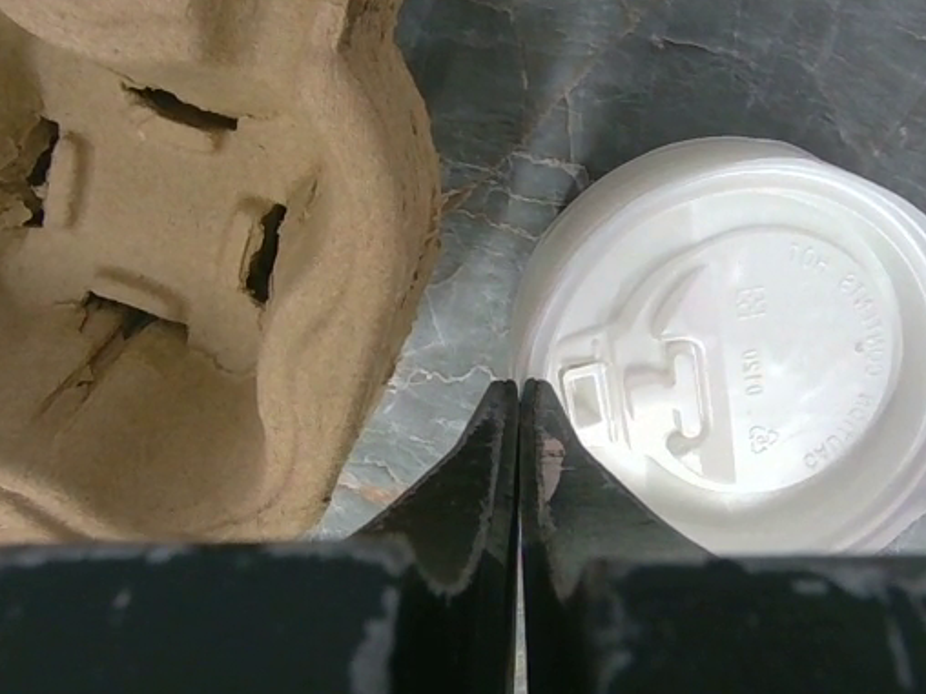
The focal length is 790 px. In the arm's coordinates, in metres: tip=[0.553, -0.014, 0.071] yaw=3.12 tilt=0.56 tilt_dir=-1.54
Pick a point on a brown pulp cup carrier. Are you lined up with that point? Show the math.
Brown pulp cup carrier: at (90, 159)
Spot straight below the gripper: (528, 305)
Offset right in the picture: about -0.084 m
Offset up in the picture: about 0.042 m
Picture right, in the arm's axes = (cos(yaw), sin(yaw)) = (cos(3.12), sin(3.12)) = (-1.000, 0.022)
Picture up, in the arm's axes = (-sin(yaw), cos(yaw)) = (-0.022, -1.000)
Move = offset right * picture right + offset up * picture up = -0.084 * (-1.000, 0.022) + 0.042 * (-0.022, -1.000) = (0.083, -0.044) m
Goal = tip + move = (0.553, -0.014) + (0.083, -0.044) = (0.636, -0.058) m
Length of the move = sqrt(0.083^2 + (-0.044)^2) = 0.094 m
Lined up (within 0.02 m)? 0.094 >= 0.02, so no
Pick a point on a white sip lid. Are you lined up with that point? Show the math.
White sip lid: at (751, 323)
Spot straight below the gripper: (528, 305)
Offset right in the picture: about 0.046 m
Offset up in the picture: about 0.012 m (measured parallel to the ground, though from here the point appears below the landing spot)
Picture right, in the arm's axes = (cos(yaw), sin(yaw)) = (cos(3.12), sin(3.12)) = (-1.000, 0.022)
Picture up, in the arm's axes = (-sin(yaw), cos(yaw)) = (-0.022, -1.000)
Move = offset right * picture right + offset up * picture up = 0.046 * (-1.000, 0.022) + 0.012 * (-0.022, -1.000) = (-0.046, -0.011) m
Goal = tip + move = (0.553, -0.014) + (-0.046, -0.011) = (0.507, -0.025) m
Length of the move = sqrt((-0.046)^2 + (-0.011)^2) = 0.047 m
Lined up (within 0.02 m)? 0.047 >= 0.02, so no
